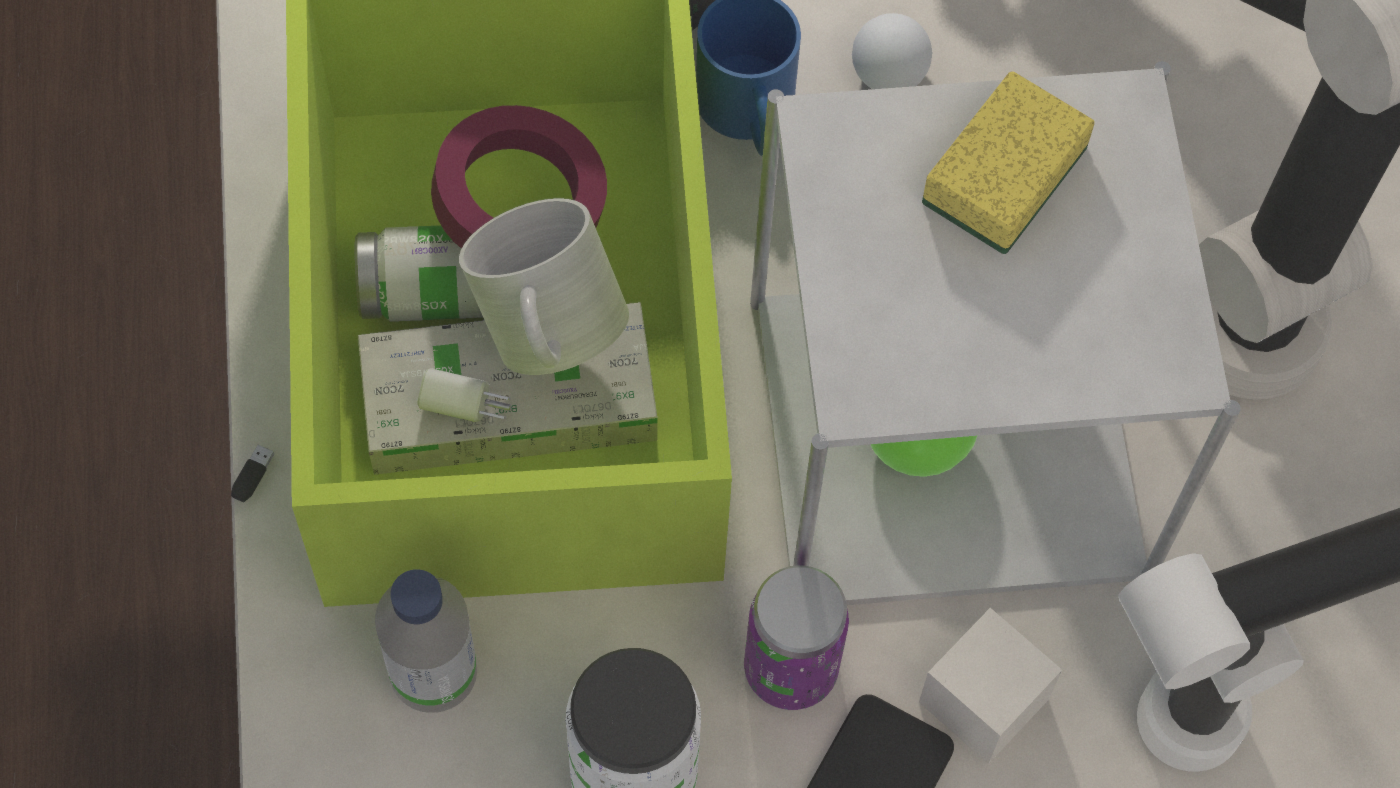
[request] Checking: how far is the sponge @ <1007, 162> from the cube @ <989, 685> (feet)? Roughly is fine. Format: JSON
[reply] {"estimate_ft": 1}
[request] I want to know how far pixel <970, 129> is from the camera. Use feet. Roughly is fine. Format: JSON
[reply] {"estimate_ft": 5}
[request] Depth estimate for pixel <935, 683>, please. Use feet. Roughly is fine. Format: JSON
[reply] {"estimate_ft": 5}
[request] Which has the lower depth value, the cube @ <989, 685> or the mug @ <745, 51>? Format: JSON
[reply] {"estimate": "cube"}
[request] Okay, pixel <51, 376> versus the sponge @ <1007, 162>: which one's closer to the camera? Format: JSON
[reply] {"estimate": "sponge @ <1007, 162>"}
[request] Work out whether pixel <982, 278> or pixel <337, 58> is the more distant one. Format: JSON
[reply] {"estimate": "pixel <337, 58>"}
